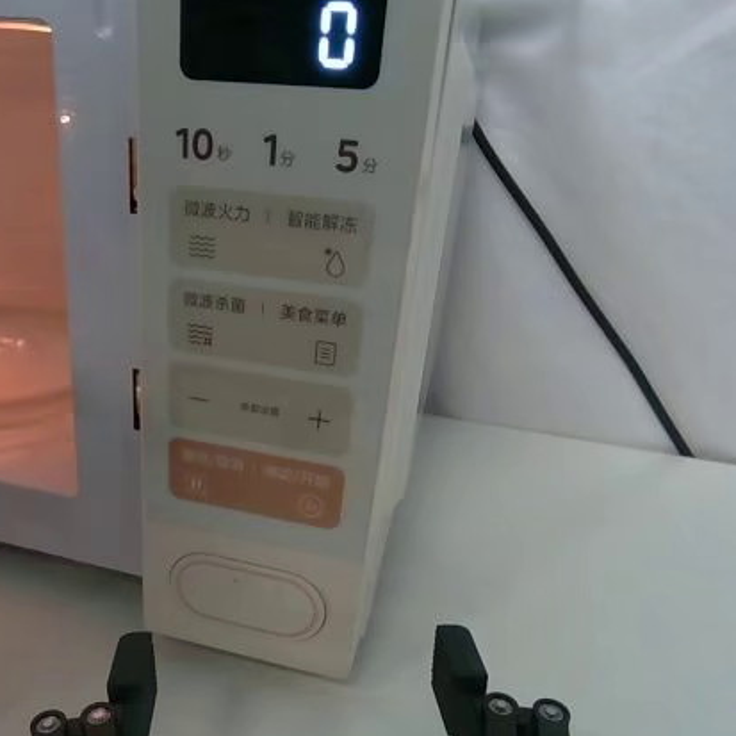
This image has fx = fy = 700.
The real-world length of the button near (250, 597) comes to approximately 5.7 centimetres.
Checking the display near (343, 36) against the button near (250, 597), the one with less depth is the display.
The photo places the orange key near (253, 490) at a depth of 23.2 centimetres.
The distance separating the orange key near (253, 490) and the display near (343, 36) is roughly 13.4 centimetres.
